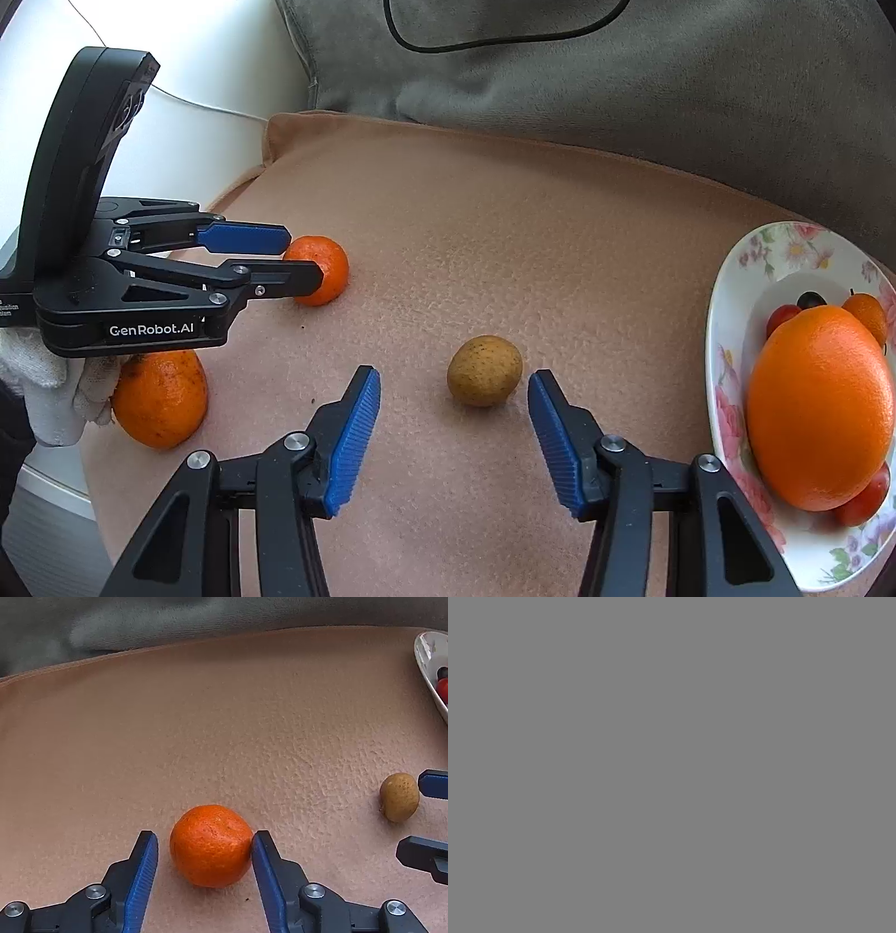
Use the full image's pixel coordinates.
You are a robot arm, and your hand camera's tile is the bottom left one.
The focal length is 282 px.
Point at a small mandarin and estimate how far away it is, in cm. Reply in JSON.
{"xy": [211, 845], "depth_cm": 11.5}
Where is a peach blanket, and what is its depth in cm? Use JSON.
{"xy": [74, 746], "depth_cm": 17.3}
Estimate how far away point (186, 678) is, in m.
0.199
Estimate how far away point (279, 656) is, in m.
0.210
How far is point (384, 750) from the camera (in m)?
0.170
